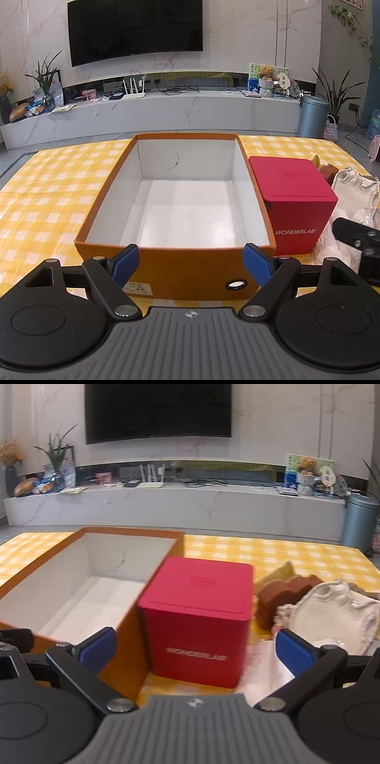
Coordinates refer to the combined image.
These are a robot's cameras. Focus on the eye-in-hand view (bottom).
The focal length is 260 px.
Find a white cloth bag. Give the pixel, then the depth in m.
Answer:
(336, 615), 0.318 m

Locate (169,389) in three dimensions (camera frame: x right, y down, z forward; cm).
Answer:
(-15.3, -127.2, 144.8)

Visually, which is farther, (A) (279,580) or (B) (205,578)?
(A) (279,580)

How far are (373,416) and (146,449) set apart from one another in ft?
5.848

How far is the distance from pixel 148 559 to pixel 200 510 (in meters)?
1.344

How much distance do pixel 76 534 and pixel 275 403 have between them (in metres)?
1.696

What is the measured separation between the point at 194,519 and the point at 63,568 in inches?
55.60

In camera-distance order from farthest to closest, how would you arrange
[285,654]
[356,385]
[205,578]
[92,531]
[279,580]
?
1. [356,385]
2. [92,531]
3. [279,580]
4. [205,578]
5. [285,654]

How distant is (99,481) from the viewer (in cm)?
198.0

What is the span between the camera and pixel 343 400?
4.245 ft

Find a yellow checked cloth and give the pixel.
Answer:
[321, 557]

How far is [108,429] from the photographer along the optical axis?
1.660 meters

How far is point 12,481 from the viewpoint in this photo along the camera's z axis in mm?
1937

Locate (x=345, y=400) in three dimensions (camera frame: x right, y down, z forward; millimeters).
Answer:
(1119, -1255, 1286)

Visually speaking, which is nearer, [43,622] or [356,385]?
[43,622]

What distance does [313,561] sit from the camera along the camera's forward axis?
21.39 inches

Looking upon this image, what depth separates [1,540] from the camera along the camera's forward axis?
177.5 centimetres

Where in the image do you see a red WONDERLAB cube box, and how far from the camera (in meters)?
(201, 613), 0.239 meters

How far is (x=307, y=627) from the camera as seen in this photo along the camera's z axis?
0.308 metres

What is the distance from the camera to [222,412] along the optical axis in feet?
4.850
